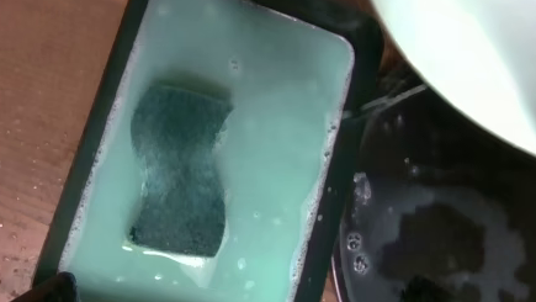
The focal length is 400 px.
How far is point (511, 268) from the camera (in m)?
0.350
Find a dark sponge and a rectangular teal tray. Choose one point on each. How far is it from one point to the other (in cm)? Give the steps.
Dark sponge: at (179, 167), depth: about 28.2 cm
Rectangular teal tray: at (215, 154), depth: about 30.4 cm
Offset across the image: about 2.5 cm
Depth offset = 30.4 - 28.2 = 2.2 cm
Distance = sqrt(offset across the image^2 + depth offset^2) = sqrt(2.5^2 + 2.2^2) = 3.3 cm
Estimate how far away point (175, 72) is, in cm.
30.2
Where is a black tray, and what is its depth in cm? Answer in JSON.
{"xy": [460, 242], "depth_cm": 34.2}
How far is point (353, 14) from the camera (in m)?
0.303
